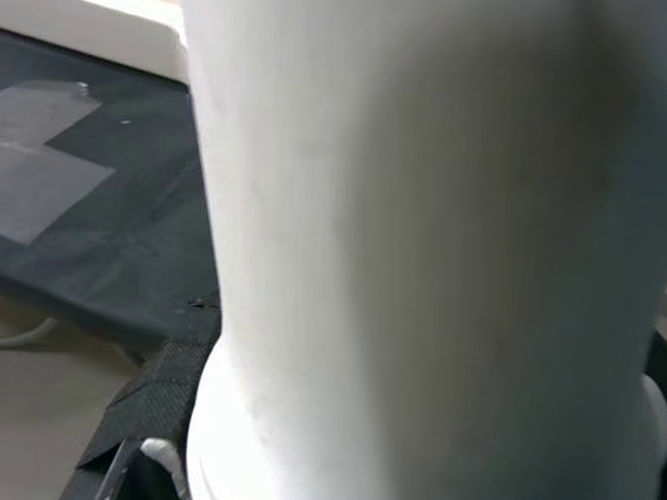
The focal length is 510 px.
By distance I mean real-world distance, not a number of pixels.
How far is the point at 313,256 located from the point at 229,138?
0.052 ft

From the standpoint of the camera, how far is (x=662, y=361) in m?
0.070

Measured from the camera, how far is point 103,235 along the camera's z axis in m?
0.222

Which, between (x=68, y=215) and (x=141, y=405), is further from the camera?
(x=68, y=215)

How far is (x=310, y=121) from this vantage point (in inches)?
1.88

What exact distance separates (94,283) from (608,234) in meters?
0.198

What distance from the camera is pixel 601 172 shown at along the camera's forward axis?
46mm

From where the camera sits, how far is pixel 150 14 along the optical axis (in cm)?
29.5

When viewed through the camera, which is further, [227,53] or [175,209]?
[175,209]

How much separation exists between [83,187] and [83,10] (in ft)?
0.449

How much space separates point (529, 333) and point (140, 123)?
0.270 m

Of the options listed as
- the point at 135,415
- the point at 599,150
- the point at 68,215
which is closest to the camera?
the point at 599,150

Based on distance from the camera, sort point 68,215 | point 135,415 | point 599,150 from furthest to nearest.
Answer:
1. point 68,215
2. point 135,415
3. point 599,150

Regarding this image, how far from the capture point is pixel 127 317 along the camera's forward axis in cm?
19.6

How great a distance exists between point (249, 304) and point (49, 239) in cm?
19.5

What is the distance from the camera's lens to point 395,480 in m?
0.057

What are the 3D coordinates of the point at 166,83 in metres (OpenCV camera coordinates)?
(-0.100, -0.100, 0.308)

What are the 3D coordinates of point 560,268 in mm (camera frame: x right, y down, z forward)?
(23, 2, 50)

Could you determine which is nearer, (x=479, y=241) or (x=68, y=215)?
(x=479, y=241)

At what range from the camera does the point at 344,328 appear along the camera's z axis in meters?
0.054

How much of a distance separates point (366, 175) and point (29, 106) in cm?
30.4

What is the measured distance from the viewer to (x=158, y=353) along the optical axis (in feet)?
0.252

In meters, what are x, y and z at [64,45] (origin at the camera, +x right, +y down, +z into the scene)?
(-0.173, -0.131, 0.330)
